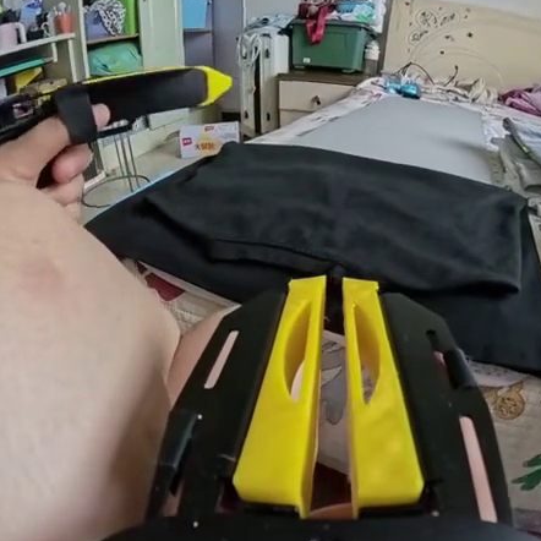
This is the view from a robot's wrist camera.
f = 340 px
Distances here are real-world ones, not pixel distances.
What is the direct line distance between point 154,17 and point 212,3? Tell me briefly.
Looks like 82 cm.
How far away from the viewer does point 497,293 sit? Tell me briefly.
34 cm.
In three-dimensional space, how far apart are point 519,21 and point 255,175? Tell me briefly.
Straight line: 278 cm.
